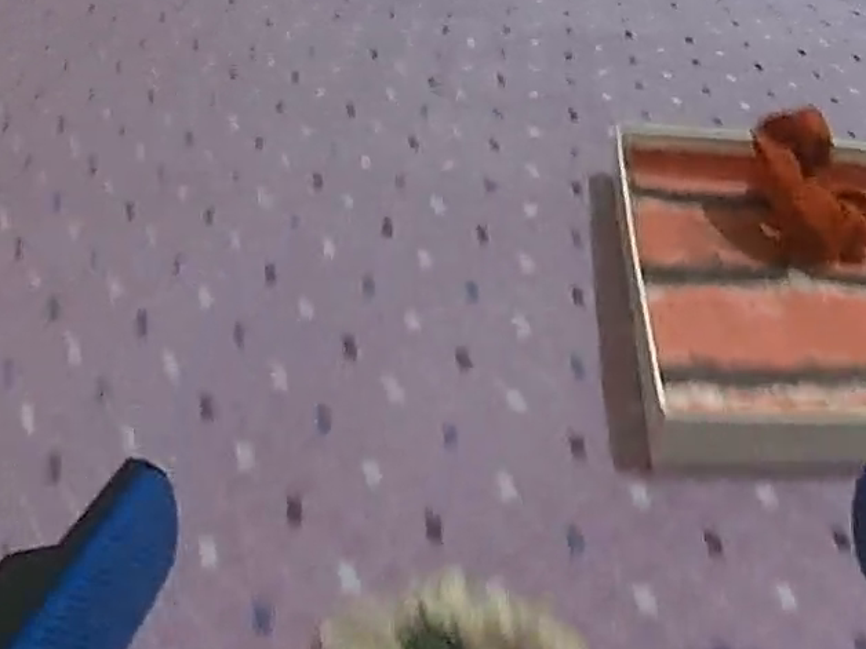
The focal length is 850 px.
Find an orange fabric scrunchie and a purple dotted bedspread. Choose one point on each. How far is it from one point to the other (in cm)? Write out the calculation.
Orange fabric scrunchie: pixel (806, 207), depth ≈ 43.7 cm
Purple dotted bedspread: pixel (233, 276), depth ≈ 42.9 cm
Gap across the image ≈ 30.5 cm
Depth gap = 43.7 - 42.9 = 0.8 cm
Total distance = sqrt(gap across the image^2 + depth gap^2) = sqrt(30.5^2 + 0.8^2) = 30.5 cm
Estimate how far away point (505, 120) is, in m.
0.584
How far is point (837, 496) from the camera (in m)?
0.318
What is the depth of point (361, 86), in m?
0.628
